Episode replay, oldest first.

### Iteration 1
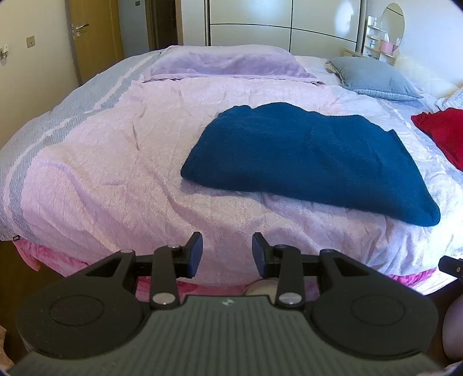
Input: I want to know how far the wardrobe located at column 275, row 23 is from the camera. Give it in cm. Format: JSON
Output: {"result_cm": 171.8}
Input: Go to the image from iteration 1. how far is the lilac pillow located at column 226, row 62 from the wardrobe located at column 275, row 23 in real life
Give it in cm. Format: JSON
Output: {"result_cm": 159.3}
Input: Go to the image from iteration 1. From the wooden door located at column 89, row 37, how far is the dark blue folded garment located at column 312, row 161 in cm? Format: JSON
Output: {"result_cm": 234.0}

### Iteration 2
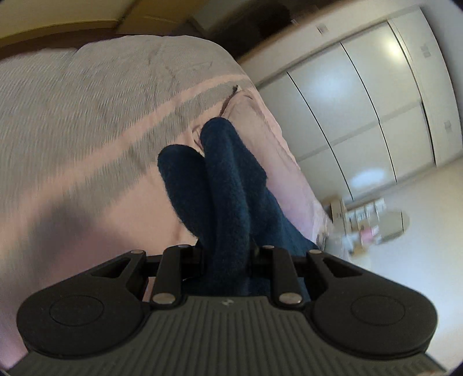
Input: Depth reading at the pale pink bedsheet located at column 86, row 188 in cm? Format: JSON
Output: {"result_cm": 28.8}
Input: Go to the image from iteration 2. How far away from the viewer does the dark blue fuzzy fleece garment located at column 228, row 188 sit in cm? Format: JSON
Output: {"result_cm": 11.0}
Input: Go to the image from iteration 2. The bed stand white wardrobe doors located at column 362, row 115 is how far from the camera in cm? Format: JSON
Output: {"result_cm": 176.3}
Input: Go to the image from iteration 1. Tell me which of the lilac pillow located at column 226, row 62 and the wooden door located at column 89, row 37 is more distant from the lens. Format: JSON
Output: {"result": "wooden door"}
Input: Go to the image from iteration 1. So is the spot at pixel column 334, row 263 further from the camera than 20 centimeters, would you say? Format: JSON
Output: {"result": false}
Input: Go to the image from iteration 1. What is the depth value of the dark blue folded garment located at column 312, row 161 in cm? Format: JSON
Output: {"result_cm": 30.7}
